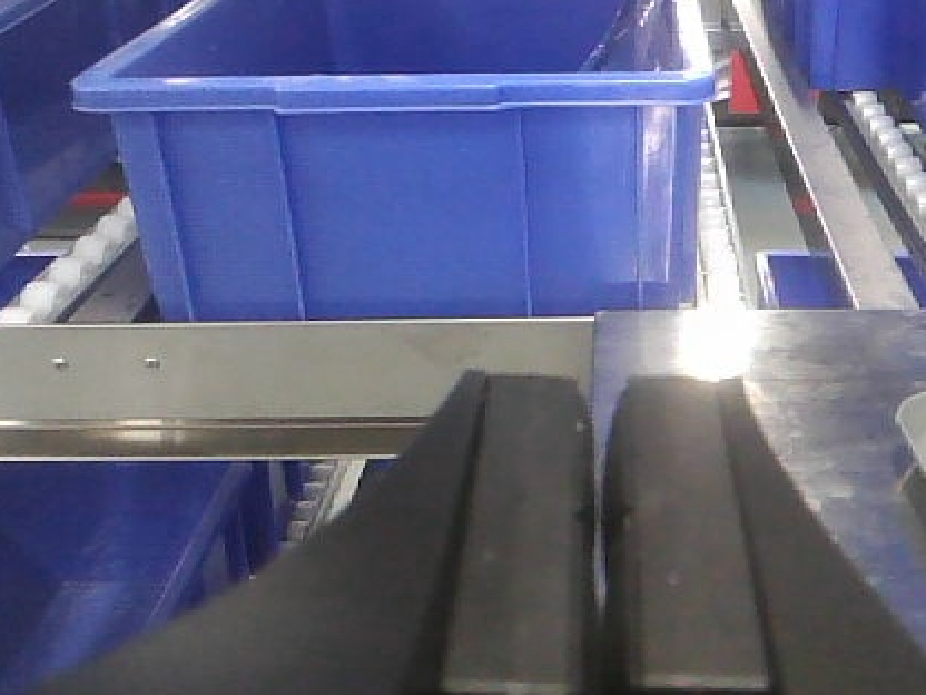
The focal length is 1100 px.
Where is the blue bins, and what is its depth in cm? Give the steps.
Pixel: (419, 132)
Opposite edges: (117, 127), (700, 119)
Size in pixels = √((700 - 117)² + (127 - 119)²) = 583 px
Real size ≈ 31.9 cm
Depth = focal length × real size / size in pixels = 1100 × 31.9 / 583 = 60.2 cm
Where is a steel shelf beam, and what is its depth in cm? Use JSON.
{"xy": [219, 361], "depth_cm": 65.6}
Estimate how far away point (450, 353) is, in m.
0.641
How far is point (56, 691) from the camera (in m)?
0.060
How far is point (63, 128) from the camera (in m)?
0.833
